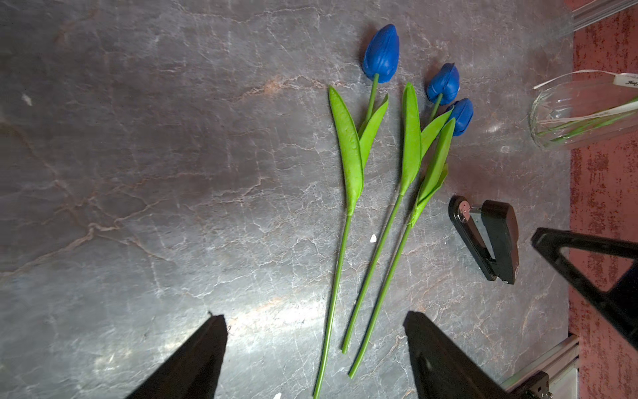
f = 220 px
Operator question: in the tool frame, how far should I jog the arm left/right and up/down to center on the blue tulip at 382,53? It's 6.1 centimetres to the right and 10.6 centimetres up.
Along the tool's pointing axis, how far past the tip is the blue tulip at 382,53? Estimated 17.9 centimetres.
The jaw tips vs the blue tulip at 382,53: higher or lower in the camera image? The jaw tips are lower in the camera image.
